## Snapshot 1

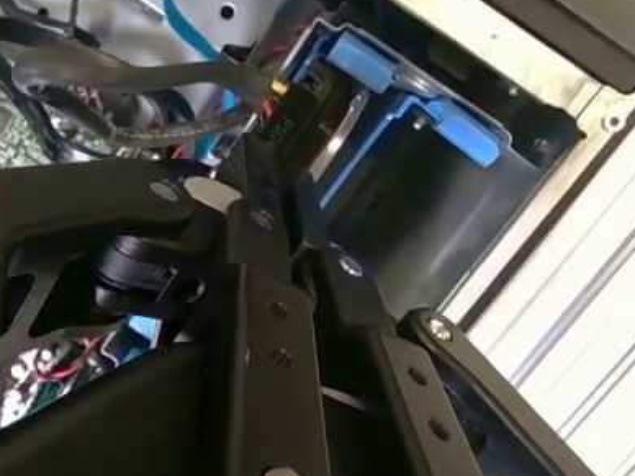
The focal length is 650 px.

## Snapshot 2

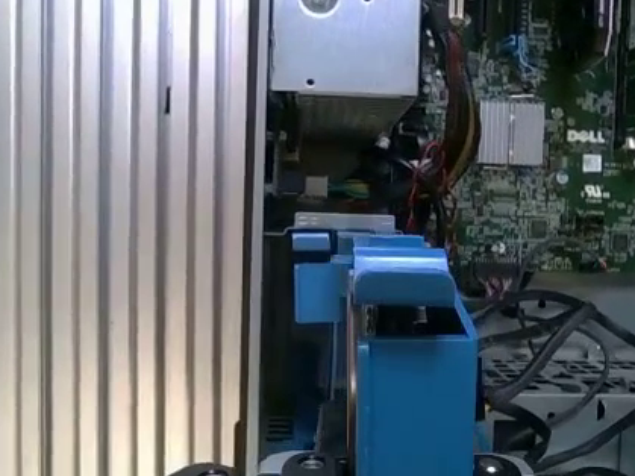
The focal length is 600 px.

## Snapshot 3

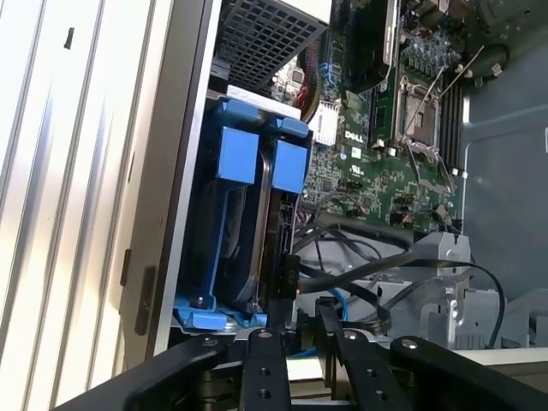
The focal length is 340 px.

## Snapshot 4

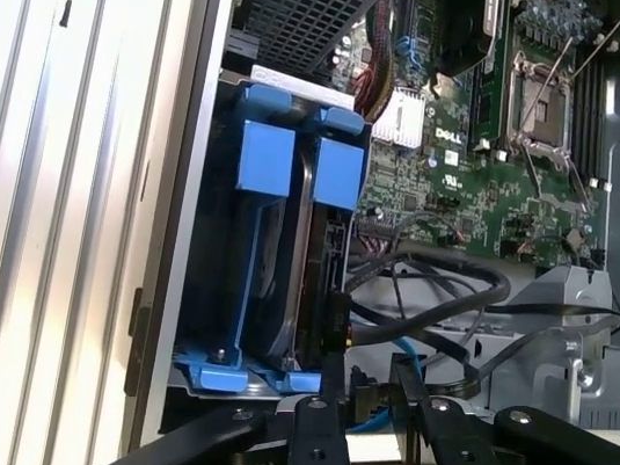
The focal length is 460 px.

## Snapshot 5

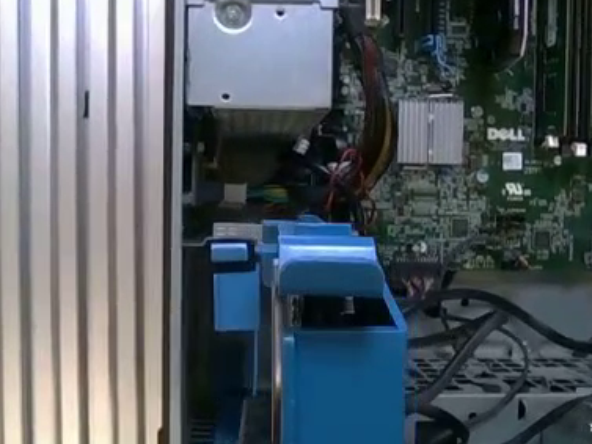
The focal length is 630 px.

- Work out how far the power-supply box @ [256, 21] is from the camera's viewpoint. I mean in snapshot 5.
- Looks like 10.4 inches.
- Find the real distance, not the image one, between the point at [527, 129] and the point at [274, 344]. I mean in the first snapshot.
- 4.1 inches or so.
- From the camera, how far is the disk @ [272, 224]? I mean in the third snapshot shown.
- 7.2 inches, roughly.
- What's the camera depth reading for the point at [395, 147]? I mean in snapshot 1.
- Around 12.1 inches.
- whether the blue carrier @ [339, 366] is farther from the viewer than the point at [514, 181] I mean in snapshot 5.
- No
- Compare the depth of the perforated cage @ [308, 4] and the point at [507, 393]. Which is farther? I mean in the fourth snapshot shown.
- The point at [507, 393] is the more distant one.
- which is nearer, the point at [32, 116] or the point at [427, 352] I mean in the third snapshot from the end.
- The closer one is the point at [427, 352].
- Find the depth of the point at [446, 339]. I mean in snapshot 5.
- Maybe 17.0 inches.
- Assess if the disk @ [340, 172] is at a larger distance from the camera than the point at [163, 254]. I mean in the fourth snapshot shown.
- Yes
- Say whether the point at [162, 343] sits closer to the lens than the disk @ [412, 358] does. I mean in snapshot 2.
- No
